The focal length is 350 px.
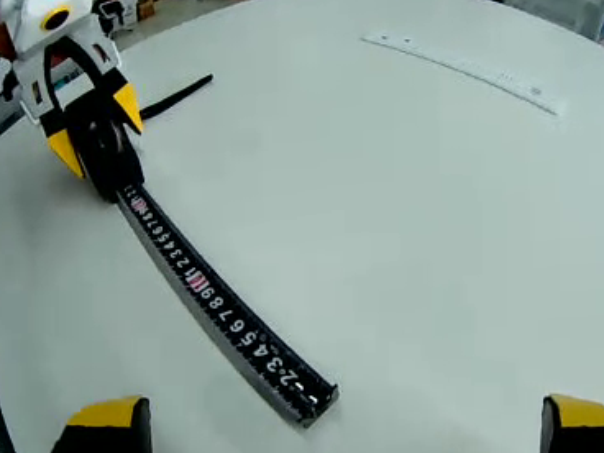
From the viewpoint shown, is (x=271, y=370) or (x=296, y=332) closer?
(x=271, y=370)

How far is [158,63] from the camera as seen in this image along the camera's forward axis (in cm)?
48.8

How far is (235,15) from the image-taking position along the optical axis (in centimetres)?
62.7

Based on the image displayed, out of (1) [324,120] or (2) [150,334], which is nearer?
(2) [150,334]

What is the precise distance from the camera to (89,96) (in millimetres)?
250

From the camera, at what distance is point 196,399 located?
6.36 inches

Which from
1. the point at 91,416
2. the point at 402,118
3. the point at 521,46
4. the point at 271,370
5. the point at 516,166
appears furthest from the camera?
the point at 521,46

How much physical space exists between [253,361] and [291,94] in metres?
0.28

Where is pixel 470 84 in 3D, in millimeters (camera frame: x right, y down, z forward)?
(192, -171, 350)

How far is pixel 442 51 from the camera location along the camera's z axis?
0.42 m

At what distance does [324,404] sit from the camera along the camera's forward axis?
0.469ft

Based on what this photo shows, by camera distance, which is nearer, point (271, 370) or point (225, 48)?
point (271, 370)

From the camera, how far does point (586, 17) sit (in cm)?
85.4

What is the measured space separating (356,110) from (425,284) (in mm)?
195

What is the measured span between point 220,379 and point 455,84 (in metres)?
0.38

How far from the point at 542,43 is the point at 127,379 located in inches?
30.67

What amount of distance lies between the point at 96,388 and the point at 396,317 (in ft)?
0.61

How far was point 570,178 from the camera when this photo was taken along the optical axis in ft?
0.78

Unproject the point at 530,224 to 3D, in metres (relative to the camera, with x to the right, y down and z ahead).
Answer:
(0.164, -0.003, 0.211)

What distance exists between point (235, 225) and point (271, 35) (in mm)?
405

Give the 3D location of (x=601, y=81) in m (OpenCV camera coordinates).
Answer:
(0.495, -0.261, 0.386)

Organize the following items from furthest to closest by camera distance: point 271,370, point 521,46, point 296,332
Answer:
point 521,46, point 296,332, point 271,370

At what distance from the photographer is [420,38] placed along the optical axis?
1.492ft
